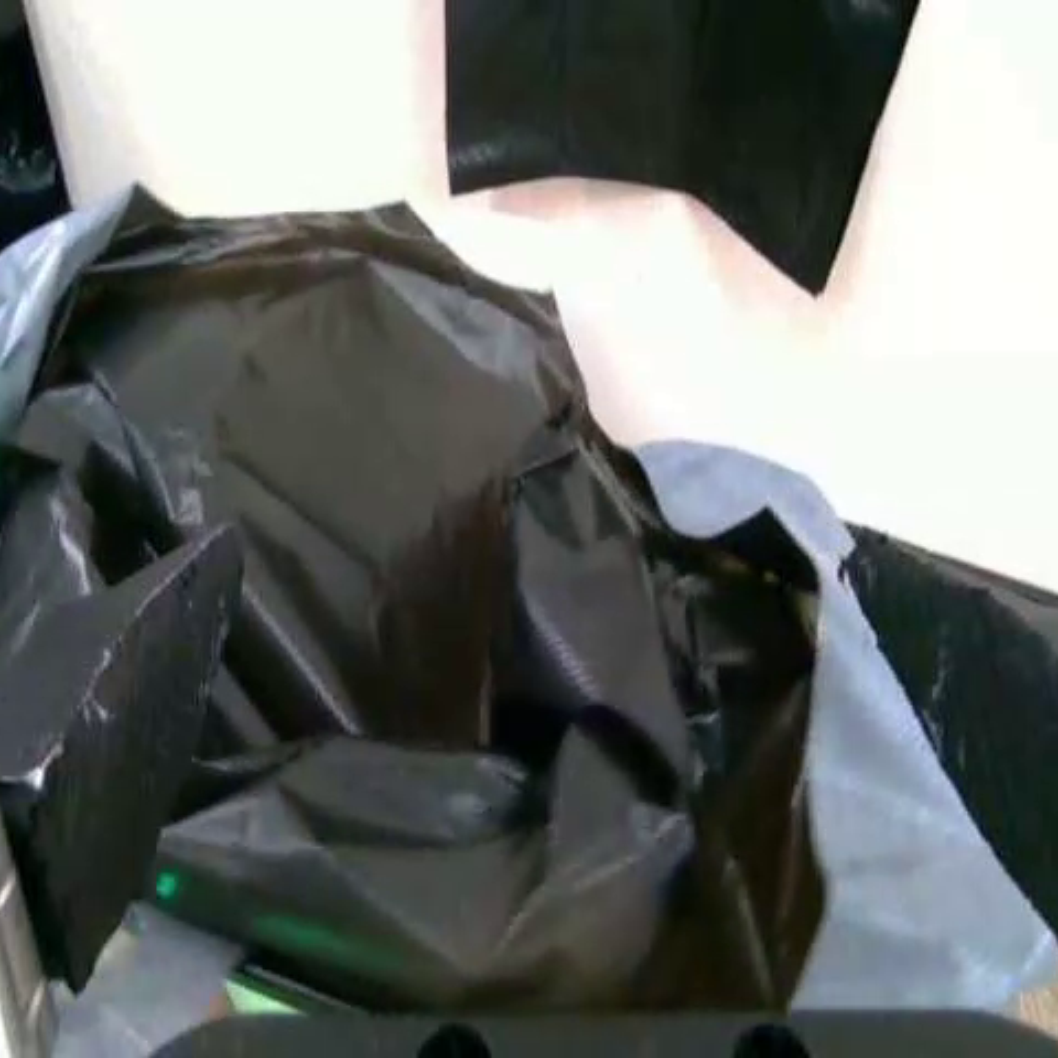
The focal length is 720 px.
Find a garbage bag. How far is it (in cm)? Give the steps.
Pixel: (741, 104)
Opposite edges: (448, 146), (869, 146)
Apparent span = 869 − 448 = 421 px
Physical span ≈ 25.7 cm
Depth = focal length × physical span ÷ apparent span = 720 × 25.7 ÷ 421 = 44.0 cm
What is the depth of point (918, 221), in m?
0.46
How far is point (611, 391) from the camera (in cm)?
59.6
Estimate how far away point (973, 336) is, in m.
0.47
